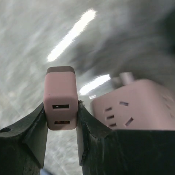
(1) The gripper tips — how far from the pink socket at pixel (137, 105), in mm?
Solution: 75 millimeters
